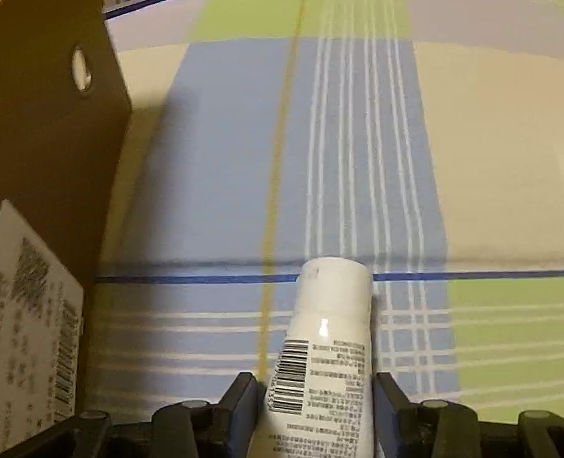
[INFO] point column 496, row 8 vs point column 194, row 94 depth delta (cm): 5.2
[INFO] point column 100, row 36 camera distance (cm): 19.7
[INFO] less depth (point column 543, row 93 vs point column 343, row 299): point column 343, row 299
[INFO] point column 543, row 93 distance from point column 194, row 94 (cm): 21.2
